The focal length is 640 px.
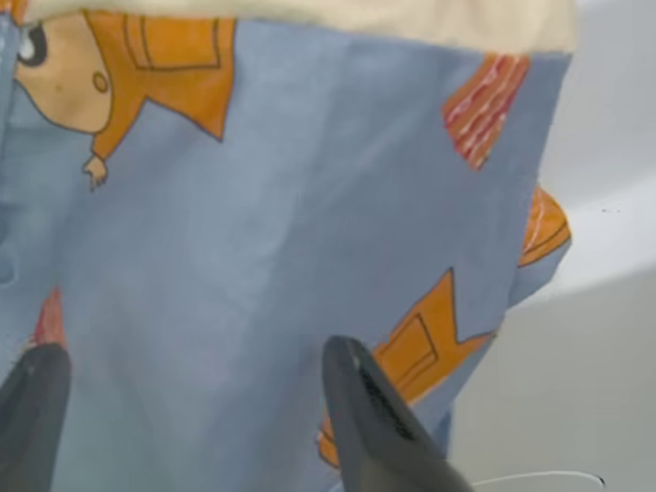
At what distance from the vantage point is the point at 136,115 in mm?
104

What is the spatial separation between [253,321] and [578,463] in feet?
0.791

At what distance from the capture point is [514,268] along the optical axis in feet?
0.431

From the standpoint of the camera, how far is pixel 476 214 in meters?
0.118

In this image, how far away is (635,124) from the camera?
162mm

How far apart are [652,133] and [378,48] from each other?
0.099 m

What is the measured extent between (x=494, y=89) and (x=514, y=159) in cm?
1.6

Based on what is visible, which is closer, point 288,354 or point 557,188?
point 288,354

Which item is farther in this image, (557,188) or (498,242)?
(557,188)

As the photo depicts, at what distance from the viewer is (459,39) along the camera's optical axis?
10.0 cm

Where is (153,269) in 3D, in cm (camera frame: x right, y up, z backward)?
(-2.9, -0.4, -10.3)

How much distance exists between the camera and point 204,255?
0.328 feet

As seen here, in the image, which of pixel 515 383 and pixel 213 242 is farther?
pixel 515 383

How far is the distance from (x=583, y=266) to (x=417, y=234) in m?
0.085

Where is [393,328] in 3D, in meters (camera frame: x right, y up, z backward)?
(0.011, -0.015, -0.121)

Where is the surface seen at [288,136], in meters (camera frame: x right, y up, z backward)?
(-0.006, 0.016, -0.096)

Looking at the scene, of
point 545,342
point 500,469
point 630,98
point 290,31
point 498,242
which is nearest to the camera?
point 290,31

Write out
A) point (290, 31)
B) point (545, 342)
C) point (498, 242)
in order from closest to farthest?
point (290, 31) < point (498, 242) < point (545, 342)

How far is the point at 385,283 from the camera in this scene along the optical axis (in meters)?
0.114

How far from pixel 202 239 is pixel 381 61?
37 mm

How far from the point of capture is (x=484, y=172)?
0.371ft

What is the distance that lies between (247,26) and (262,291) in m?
0.040

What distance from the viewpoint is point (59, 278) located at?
0.120m
